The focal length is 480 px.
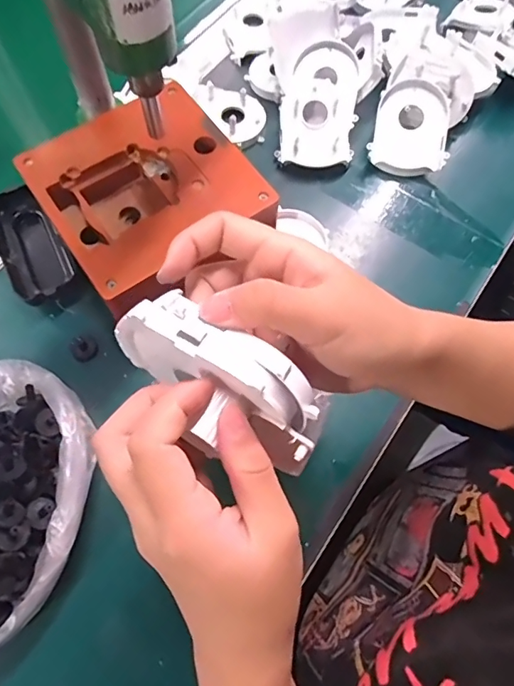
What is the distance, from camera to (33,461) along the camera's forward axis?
32.2 centimetres

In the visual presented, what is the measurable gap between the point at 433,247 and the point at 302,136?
159mm

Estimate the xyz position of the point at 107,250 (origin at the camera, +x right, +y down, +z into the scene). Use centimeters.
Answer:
(-10.9, -6.8, 35.1)

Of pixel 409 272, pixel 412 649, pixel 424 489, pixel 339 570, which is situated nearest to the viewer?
pixel 412 649

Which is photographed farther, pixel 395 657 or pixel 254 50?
pixel 254 50

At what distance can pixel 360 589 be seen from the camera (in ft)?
1.08

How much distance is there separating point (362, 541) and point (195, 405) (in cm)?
24.8

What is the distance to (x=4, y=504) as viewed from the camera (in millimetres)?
299

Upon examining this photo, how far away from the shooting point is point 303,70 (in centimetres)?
46.0

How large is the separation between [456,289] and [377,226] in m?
0.09

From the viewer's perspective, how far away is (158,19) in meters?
0.25

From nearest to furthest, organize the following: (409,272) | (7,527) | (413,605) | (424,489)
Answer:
(413,605)
(7,527)
(424,489)
(409,272)

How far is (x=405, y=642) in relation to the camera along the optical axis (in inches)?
8.77

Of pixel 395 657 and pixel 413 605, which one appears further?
pixel 413 605

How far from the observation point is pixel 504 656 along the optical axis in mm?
197

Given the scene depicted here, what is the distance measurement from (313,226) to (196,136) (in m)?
0.12

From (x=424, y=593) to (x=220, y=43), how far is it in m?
0.54

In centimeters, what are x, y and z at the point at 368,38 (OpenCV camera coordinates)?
(10.9, -29.7, 47.0)

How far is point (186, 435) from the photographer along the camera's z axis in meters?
0.20

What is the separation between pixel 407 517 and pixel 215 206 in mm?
264

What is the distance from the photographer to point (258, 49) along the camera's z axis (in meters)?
0.49

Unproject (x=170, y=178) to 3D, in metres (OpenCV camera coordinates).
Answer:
(-0.069, -0.130, 0.381)

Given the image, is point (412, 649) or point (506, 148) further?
point (506, 148)
